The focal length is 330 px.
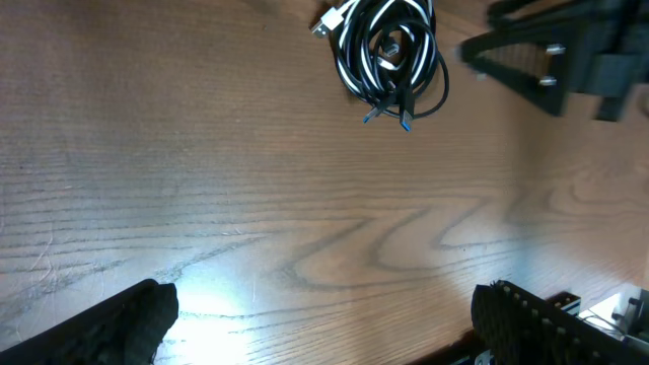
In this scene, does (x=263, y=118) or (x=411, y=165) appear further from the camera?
(x=411, y=165)

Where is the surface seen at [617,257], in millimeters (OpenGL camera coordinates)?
(609, -155, -683)

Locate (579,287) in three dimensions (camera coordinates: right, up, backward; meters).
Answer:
(0.478, -0.198, -0.616)

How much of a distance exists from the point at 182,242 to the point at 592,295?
30.66 inches

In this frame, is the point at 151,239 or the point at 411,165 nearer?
the point at 151,239

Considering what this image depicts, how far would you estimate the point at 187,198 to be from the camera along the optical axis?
0.249 m

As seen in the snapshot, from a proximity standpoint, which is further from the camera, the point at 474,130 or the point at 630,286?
the point at 630,286

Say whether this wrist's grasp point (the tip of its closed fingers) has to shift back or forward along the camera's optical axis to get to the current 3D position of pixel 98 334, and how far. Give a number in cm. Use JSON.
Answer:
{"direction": "back", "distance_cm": 2.7}

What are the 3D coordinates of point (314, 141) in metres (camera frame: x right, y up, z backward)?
(-0.011, 0.037, -0.294)

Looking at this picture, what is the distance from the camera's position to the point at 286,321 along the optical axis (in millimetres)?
311

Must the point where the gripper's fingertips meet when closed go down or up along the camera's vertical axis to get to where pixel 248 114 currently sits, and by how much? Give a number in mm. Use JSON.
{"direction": "up", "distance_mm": 89}

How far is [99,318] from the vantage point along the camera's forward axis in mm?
70

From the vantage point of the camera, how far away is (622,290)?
28.65 inches

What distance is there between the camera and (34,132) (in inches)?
7.85

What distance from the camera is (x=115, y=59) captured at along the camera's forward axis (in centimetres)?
21.3

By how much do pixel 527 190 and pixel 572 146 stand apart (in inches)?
5.02

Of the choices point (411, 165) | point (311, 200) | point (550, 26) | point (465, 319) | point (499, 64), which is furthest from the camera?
point (465, 319)

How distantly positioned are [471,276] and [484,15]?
32.4 centimetres

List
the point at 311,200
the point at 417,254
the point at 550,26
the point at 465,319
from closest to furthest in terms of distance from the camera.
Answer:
1. the point at 550,26
2. the point at 311,200
3. the point at 417,254
4. the point at 465,319

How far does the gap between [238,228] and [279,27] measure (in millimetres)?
166

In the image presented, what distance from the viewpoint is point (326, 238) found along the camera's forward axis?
317mm

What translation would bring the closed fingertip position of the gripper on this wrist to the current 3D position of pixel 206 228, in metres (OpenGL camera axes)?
(-0.094, -0.002, -0.165)

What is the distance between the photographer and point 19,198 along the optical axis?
0.201 m

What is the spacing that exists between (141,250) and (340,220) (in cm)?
17.1

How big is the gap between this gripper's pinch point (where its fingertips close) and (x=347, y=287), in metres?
0.256

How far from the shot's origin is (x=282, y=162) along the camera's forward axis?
11.12 inches

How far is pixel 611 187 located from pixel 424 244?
0.487m
